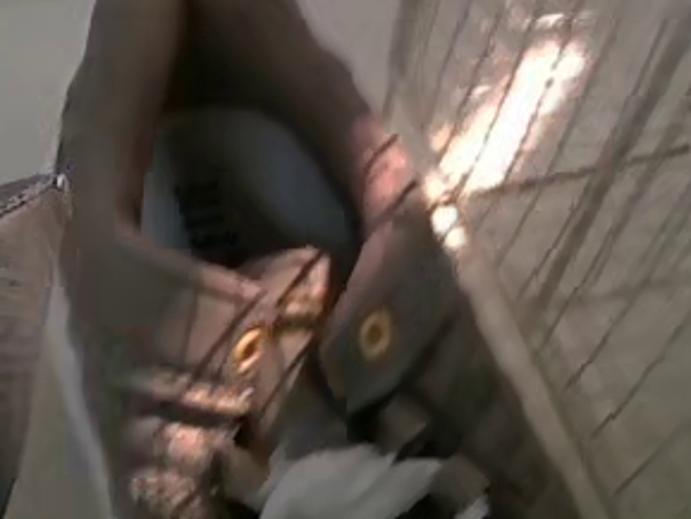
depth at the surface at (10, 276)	0.085 meters
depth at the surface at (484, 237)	0.280 meters
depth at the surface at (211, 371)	0.166 meters
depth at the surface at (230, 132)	0.205 meters
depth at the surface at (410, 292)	0.182 meters
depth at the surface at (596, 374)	0.262 meters
